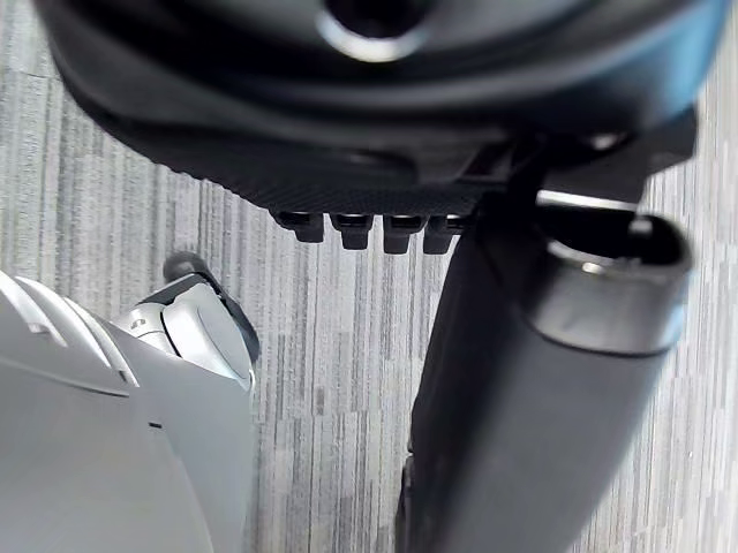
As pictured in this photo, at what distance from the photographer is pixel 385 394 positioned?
0.662m

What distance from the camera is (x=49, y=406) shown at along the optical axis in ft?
0.297

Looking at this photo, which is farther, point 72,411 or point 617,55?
point 72,411

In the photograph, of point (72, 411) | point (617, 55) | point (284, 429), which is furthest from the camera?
point (284, 429)

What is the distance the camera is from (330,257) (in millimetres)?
601

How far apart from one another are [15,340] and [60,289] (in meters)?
0.430

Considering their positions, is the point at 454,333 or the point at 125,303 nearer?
the point at 454,333

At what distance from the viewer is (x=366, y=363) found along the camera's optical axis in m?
0.641

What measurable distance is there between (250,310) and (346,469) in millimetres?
340

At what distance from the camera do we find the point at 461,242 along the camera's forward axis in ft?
0.204

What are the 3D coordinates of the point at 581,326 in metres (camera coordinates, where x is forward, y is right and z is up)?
(0.039, 0.023, -0.004)

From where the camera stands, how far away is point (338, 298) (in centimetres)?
61.1

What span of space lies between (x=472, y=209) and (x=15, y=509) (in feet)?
0.471

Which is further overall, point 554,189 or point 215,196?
point 215,196

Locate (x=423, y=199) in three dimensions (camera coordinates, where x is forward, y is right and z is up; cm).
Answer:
(6.2, 0.7, 1.7)

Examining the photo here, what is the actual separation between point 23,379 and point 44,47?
0.570 m

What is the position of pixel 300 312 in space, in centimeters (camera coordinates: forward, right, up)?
(58.3, -14.2, -3.0)

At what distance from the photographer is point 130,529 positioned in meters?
0.087

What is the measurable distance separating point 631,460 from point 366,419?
0.925 m

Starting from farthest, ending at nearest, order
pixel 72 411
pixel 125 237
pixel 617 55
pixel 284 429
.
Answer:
pixel 284 429, pixel 125 237, pixel 72 411, pixel 617 55

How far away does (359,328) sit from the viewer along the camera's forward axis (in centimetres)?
63.2

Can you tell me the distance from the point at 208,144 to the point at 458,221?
0.236 ft

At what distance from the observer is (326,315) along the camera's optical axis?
1.981 feet
